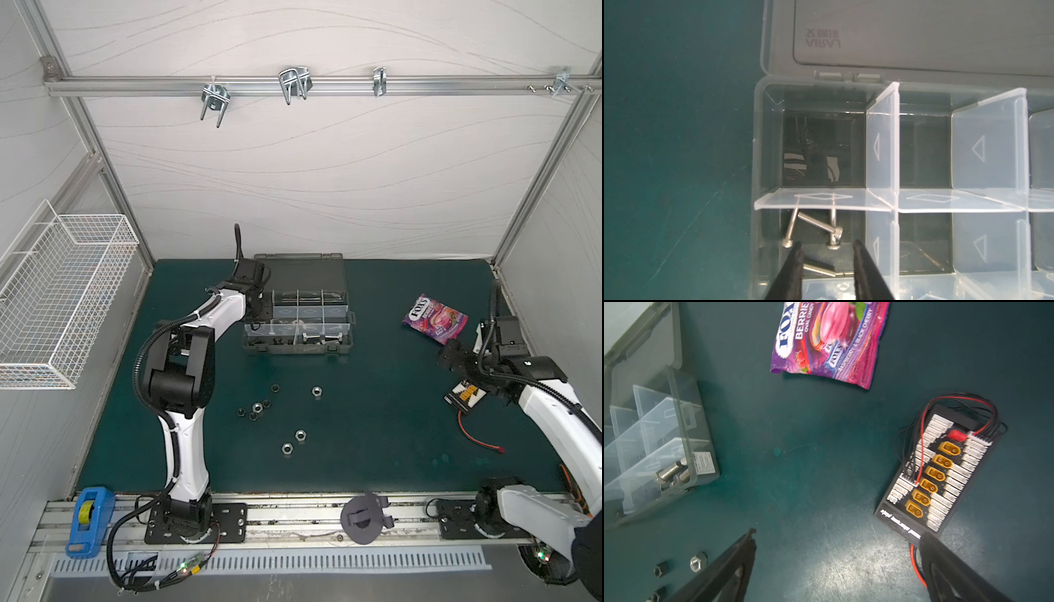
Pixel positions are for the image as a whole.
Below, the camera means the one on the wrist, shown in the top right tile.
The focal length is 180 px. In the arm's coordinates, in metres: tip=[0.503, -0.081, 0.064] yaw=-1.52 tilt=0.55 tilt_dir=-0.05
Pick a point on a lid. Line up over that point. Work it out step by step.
Lid: at (937, 34)
Going straight down, the gripper lands at: (822, 225)
Gap right in the picture ≈ 0.093 m
Gap up in the picture ≈ 0.142 m
Picture right, in the arm's axes = (cos(yaw), sin(yaw)) = (cos(-1.52), sin(-1.52)) = (0.051, -0.999)
Picture up, in the arm's axes = (-sin(yaw), cos(yaw)) = (0.999, 0.051)
Move = gap right × picture right + gap up × picture up = 0.093 × (0.051, -0.999) + 0.142 × (0.999, 0.051) = (0.147, -0.086) m
New position = tip + move = (0.503, -0.081) + (0.147, -0.086) = (0.650, -0.167) m
Length of the move = √(0.147² + (-0.086)²) = 0.170 m
Lined up before moving (within 0.02 m)? 0.170 ≥ 0.02, so no
